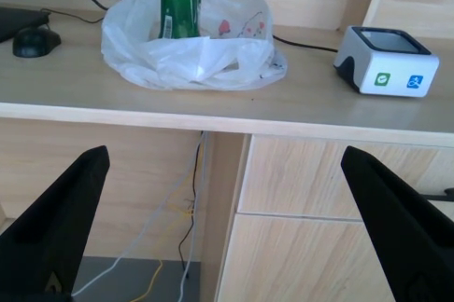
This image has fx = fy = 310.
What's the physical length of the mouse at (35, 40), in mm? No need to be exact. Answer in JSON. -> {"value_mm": 68}
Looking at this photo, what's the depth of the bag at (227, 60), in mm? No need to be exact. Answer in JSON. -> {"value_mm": 308}
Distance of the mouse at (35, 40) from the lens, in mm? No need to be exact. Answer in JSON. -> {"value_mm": 429}
